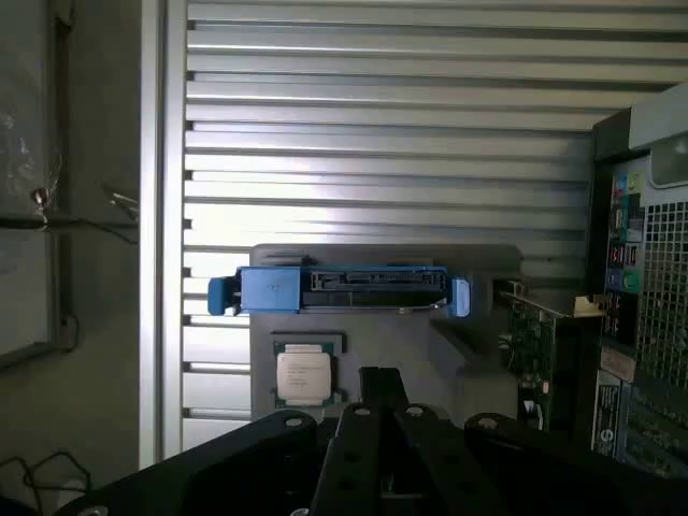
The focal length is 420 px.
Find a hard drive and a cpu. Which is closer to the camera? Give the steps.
Hard drive: at (344, 290), depth ≈ 19.2 cm
Cpu: at (302, 376), depth ≈ 33.0 cm
Compare the depths: 19.2 < 33.0
Answer: hard drive
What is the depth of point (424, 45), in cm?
33.9
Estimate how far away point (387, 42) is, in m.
0.339
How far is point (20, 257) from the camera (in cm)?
105.0
